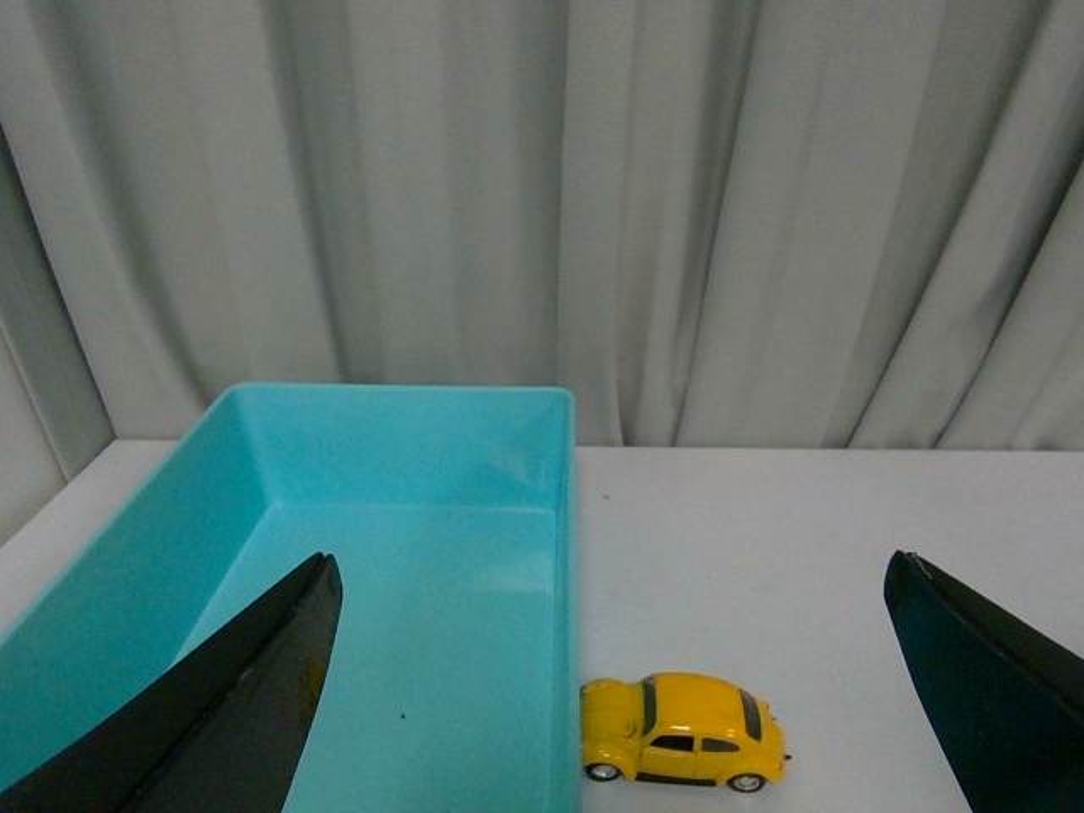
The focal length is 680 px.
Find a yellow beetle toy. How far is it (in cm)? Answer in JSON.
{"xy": [681, 730], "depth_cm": 31.2}
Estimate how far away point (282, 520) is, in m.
0.490
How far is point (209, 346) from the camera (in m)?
0.542
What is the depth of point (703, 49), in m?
0.409
